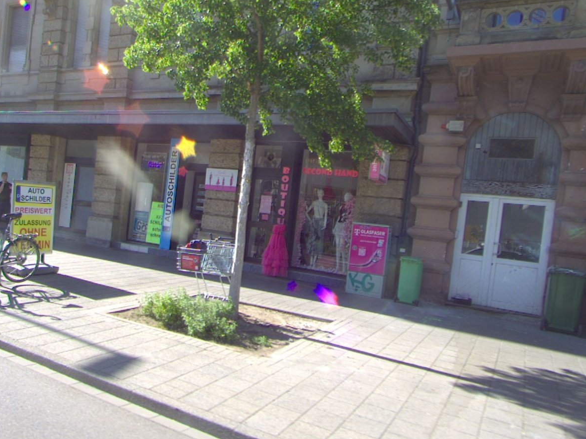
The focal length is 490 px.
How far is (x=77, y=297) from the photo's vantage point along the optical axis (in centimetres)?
695

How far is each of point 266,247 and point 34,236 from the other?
23.0ft

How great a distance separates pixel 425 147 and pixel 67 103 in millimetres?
10841

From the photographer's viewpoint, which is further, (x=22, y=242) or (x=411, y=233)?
(x=411, y=233)

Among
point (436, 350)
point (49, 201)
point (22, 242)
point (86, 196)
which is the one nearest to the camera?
point (436, 350)

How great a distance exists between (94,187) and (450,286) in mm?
9906

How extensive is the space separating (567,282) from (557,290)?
0.19 m

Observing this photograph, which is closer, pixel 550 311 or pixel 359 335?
pixel 359 335

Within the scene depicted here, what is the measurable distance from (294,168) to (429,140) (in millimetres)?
3056

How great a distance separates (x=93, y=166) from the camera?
14.7m

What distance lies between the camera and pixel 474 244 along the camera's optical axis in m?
10.1

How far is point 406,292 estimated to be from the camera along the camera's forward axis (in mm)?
9746

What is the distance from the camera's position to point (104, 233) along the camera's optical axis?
13.6 m

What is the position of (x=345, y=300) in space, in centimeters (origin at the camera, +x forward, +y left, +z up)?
(943, -97, -147)

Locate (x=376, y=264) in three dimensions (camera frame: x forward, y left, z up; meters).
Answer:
(10.16, -1.66, -0.89)

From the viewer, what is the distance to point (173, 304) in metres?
6.23

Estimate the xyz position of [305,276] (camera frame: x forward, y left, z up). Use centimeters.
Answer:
(1126, -26, -126)

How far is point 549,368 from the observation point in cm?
630

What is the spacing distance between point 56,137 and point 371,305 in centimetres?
1112

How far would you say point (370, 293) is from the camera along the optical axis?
10.2m

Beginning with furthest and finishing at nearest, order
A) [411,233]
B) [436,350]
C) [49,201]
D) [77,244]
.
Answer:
[77,244] > [411,233] > [49,201] > [436,350]

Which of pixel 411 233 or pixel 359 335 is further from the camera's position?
pixel 411 233

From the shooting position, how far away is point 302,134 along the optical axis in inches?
295
